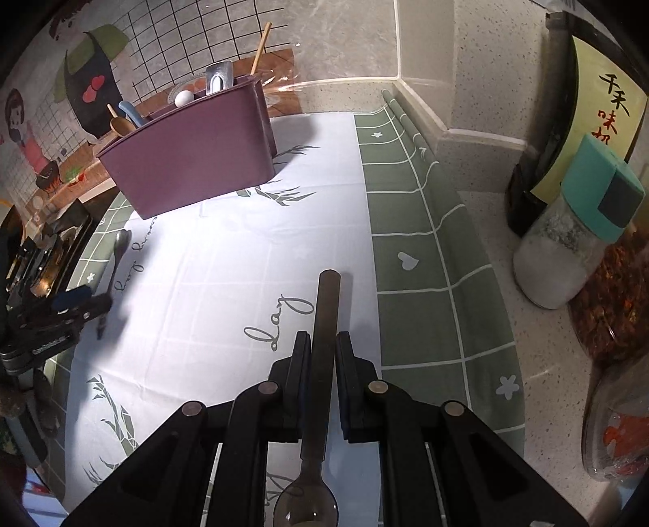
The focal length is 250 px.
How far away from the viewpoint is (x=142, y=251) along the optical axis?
0.701 feet

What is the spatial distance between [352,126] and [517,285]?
0.894ft

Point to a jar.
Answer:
(616, 425)

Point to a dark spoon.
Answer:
[324,316]

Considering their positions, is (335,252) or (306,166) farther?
(306,166)

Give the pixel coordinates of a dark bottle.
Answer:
[564, 118]

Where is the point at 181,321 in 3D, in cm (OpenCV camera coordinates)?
(-10.6, 3.4, 16.3)

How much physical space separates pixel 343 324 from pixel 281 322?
0.127 ft

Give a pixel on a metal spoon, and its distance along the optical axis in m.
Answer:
[118, 251], 0.222 m

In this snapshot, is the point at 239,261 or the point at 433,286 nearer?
the point at 433,286

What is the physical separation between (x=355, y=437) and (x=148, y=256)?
246 mm

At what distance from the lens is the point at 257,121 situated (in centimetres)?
18.4

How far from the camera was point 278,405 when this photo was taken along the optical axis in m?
0.07

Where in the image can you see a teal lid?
[595, 185]

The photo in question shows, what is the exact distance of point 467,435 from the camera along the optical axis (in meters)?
0.05

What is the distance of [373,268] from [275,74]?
32.6 cm

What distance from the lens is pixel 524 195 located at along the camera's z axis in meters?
0.14

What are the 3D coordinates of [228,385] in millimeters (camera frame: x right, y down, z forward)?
(-58, 67, 134)

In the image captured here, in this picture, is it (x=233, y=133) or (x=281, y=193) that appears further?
(x=281, y=193)

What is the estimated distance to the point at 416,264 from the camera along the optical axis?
16.3 centimetres

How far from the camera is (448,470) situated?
1.90 inches

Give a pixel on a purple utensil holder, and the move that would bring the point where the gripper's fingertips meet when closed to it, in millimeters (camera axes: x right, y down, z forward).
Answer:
(190,156), offset (-127, -149, 63)

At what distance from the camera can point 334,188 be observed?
0.22 metres
